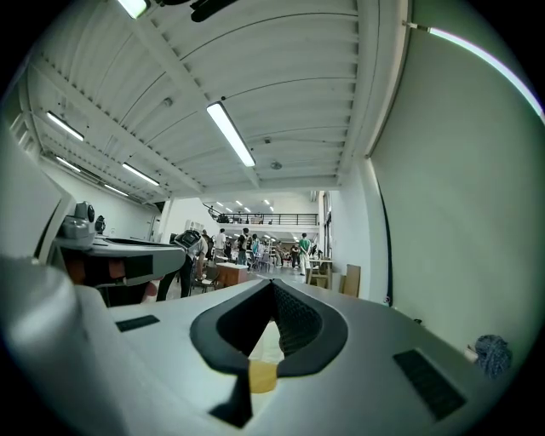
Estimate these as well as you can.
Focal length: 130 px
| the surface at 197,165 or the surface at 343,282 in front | The surface at 343,282. |
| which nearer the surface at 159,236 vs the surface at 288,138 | The surface at 288,138. |
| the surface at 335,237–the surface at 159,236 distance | 570 centimetres. |
